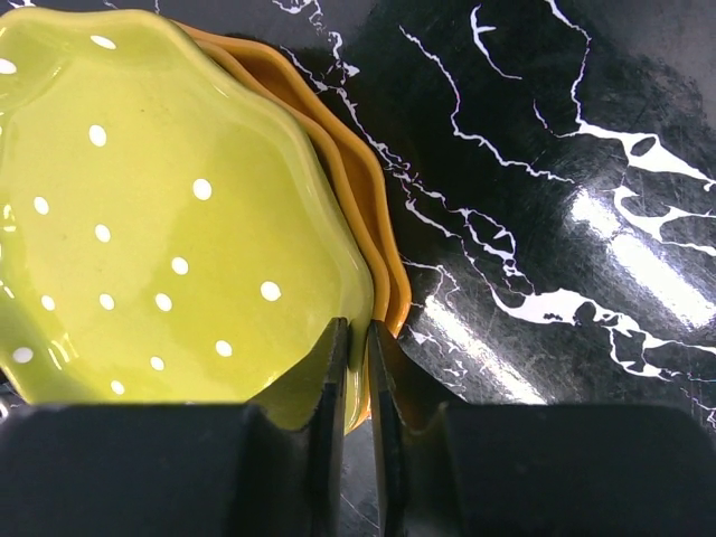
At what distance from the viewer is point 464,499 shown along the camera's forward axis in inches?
1.31

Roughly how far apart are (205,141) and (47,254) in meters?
0.112

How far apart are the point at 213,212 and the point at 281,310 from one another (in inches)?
1.68

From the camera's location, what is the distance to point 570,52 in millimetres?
138

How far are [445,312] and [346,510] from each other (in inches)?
5.75

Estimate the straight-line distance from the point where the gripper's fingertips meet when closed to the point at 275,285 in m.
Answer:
0.034

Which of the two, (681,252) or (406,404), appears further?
(681,252)

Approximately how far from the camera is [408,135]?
16.6 centimetres

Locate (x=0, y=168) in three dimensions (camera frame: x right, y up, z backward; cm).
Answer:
(-15.6, 4.5, -18.6)

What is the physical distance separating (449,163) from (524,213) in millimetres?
33

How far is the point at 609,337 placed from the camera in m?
0.165

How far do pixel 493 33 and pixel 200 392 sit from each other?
0.604 feet

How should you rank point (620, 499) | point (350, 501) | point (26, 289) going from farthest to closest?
1. point (350, 501)
2. point (26, 289)
3. point (620, 499)

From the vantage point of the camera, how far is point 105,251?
0.601ft

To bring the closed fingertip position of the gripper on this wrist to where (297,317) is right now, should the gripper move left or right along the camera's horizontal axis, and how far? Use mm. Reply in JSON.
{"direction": "left", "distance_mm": 22}

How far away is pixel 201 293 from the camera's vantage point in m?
0.172

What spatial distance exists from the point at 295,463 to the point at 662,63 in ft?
0.506

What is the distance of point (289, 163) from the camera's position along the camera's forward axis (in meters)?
0.134

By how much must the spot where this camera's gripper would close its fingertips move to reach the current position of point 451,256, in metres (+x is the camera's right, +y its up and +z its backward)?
(0.038, 0.026, -0.028)

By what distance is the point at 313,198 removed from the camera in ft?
0.437

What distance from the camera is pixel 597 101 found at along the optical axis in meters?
0.141

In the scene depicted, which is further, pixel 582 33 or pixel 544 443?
pixel 582 33

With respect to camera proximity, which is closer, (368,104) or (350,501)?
(368,104)

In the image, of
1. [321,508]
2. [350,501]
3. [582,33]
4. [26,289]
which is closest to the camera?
[321,508]

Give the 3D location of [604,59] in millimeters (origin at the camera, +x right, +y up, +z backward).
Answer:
(76, 67, -136)

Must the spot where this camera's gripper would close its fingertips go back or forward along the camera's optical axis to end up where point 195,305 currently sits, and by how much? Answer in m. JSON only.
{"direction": "forward", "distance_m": 0.027}

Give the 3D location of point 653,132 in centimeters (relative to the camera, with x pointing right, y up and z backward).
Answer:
(9.3, 4.5, -13.8)
